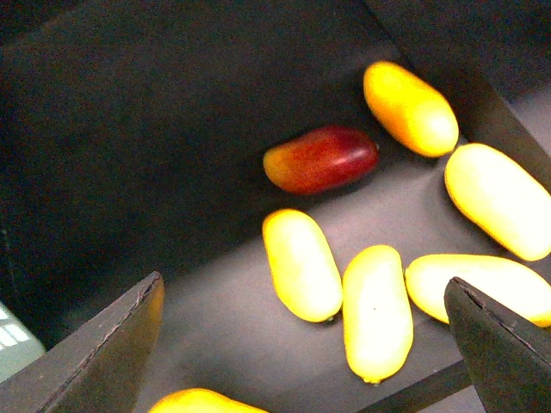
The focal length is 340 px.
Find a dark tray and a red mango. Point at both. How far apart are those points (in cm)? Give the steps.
Dark tray: at (156, 129), depth ≈ 44.8 cm
Red mango: at (320, 158), depth ≈ 35.1 cm
Gap across the image ≈ 20.9 cm
Depth gap = 44.8 - 35.1 = 9.7 cm
Straight-line distance = √(gap across the image² + depth gap²) = √(20.9² + 9.7²) = 23.0 cm
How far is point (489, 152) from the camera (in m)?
0.329
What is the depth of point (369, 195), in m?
0.374
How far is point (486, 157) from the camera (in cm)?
32.7
